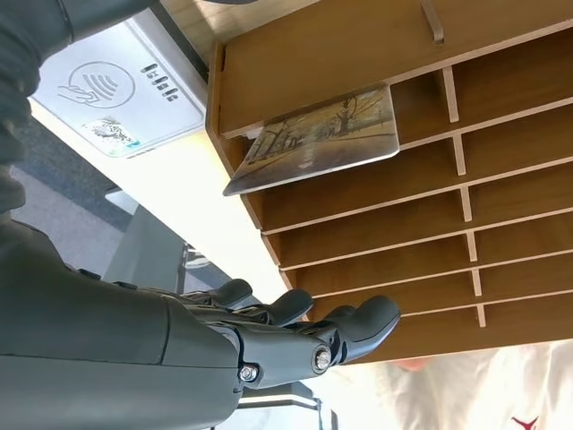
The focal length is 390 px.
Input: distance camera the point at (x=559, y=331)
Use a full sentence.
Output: The range from the camera to the point at (x=559, y=331) is 21.6 cm.
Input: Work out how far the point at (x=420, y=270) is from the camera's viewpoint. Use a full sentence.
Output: The distance between the lens and the point at (x=420, y=270) is 21.2 cm.
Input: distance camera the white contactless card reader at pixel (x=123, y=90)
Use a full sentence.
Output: Seen from the camera, the white contactless card reader at pixel (x=123, y=90) lies at a depth of 20.5 cm.
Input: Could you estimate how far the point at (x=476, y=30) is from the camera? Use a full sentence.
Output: The image puts the point at (x=476, y=30) at a depth of 14.4 cm.
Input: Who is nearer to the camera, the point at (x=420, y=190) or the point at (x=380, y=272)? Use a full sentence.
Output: Weighing the point at (x=420, y=190) against the point at (x=380, y=272) for camera distance, the nearer is the point at (x=420, y=190).
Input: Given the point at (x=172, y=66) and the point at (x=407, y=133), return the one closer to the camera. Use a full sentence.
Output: Between the point at (x=172, y=66) and the point at (x=407, y=133), the one closer to the camera is the point at (x=407, y=133).
